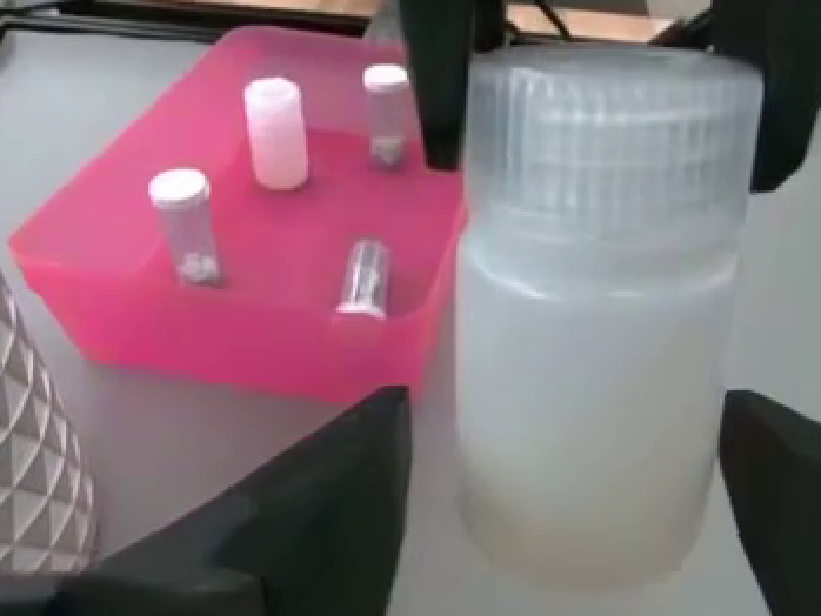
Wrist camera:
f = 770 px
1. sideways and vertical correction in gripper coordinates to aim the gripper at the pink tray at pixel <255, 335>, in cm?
Shift 11.3cm to the left and 7.2cm down.
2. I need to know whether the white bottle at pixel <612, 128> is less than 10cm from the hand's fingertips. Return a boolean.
True
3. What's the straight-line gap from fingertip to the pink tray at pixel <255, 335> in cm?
I'd put it at 23.7cm.
